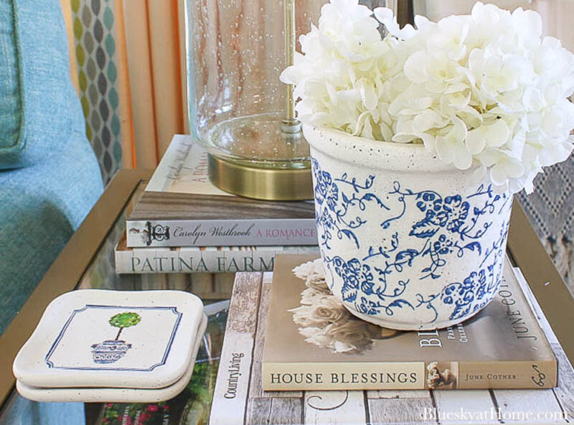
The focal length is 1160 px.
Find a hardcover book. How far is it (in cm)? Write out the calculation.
Pixel: (395, 354)
Opposite edges: (268, 332), (554, 358)
Size in the image = sqrt((554 - 268)**2 + (358 - 332)**2) = 287 px
Real size ~ 18.4 cm
Distance from the camera = focal length * real size / size in the image = 1160 * 18.4 / 287 = 74.4 cm
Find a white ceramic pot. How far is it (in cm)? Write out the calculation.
Pixel: (405, 232)
Opposite edges: (303, 133), (486, 304)
Size in the image = sqrt((486 - 303)**2 + (304 - 133)**2) = 250 px
Real size ~ 15.7 cm
Distance from the camera = focal length * real size / size in the image = 1160 * 15.7 / 250 = 72.8 cm
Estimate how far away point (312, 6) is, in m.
1.136
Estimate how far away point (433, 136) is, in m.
0.684
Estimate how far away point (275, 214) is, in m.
0.971
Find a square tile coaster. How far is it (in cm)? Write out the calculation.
Pixel: (112, 339)
Opposite edges: (16, 357), (198, 325)
Size in the image = sqrt((198 - 16)**2 + (357 - 325)**2) = 185 px
Real size ~ 12.5 cm
Distance from the camera = focal length * real size / size in the image = 1160 * 12.5 / 185 = 78.4 cm
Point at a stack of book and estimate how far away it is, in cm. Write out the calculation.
Pixel: (206, 222)
Opposite edges: (129, 215), (316, 232)
Size in the image = sqrt((316 - 129)**2 + (232 - 215)**2) = 188 px
Real size ~ 15.4 cm
Distance from the camera = focal length * real size / size in the image = 1160 * 15.4 / 188 = 95.0 cm
